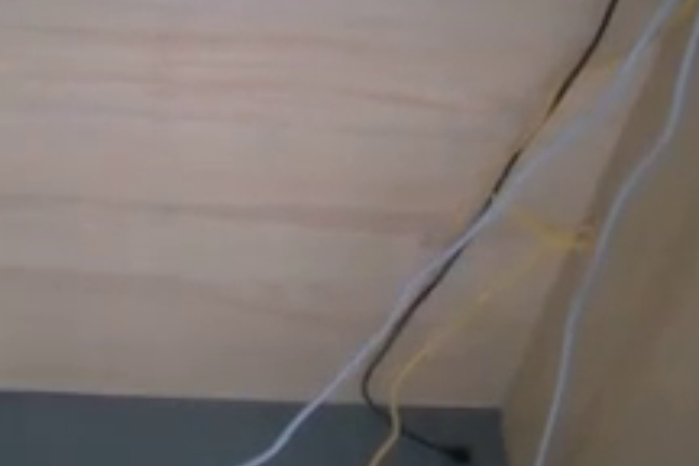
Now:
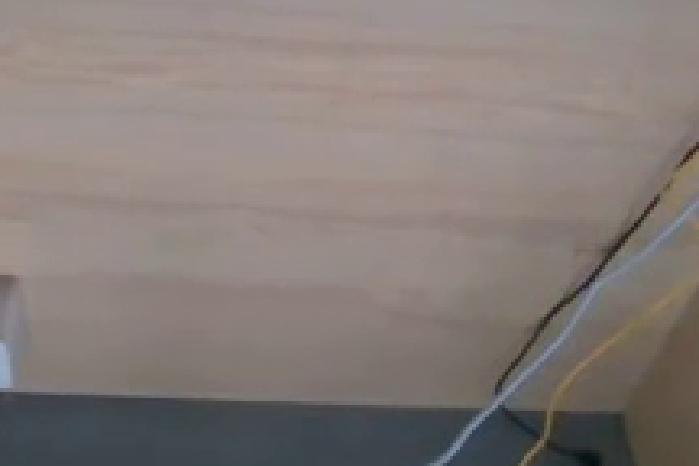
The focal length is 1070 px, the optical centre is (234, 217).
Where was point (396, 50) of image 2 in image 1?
[208, 40]
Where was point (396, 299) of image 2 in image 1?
[249, 292]
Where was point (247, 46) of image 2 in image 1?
[58, 37]
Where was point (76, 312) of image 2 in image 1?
out of view
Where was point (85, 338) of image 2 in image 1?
out of view
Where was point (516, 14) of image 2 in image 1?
[322, 3]
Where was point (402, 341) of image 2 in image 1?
[263, 334]
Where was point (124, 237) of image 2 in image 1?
out of view
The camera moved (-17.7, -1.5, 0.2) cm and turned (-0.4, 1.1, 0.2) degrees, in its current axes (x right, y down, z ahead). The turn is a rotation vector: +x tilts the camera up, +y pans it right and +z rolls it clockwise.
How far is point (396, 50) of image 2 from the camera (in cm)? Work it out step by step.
Match in image 1: (208, 40)
Lens distortion: small
Corrected for the turn = (208, 40) rotated by (0.4, -1.1, -0.2) degrees = (187, 32)
Parallax in x = 187 - 396 = -209 px
Pixels from centre = 187 - 234 = -47 px
Depth = (focal length * move right - pixels from centre * move ahead) / parallax = (1070 * (-17.7) - (-47) * 0.2) / (-209) = (-18939 - (-9.4)) / (-209) = -18929.6 / (-209) = 90.6 cm
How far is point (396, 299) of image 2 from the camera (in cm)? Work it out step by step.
Match in image 1: (249, 292)
Lens distortion: small
Corrected for the turn = (249, 292) rotated by (0.4, -1.1, -0.2) degrees = (229, 284)
Parallax in x = 229 - 396 = -167 px
Pixels from centre = 229 - 234 = -5 px
Depth = (focal length * move right - pixels from centre * move ahead) / parallax = (1070 * (-17.7) - (-5) * 0.2) / (-167) = (-18939 - (-1)) / (-167) = -18938 / (-167) = 113.4 cm
